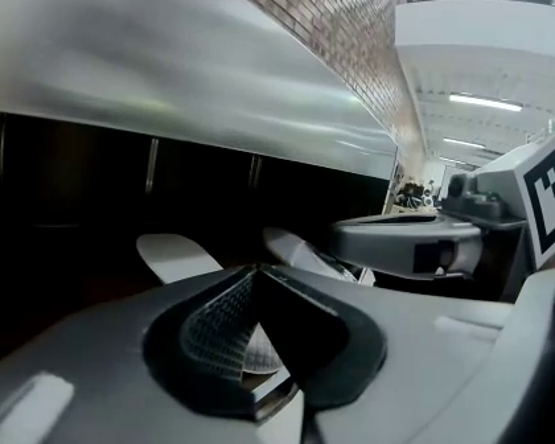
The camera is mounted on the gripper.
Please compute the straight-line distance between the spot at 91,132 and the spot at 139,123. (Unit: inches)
approx. 17.0 inches
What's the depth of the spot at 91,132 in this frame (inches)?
approx. 11.3 inches
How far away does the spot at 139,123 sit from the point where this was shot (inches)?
approx. 2.3 inches
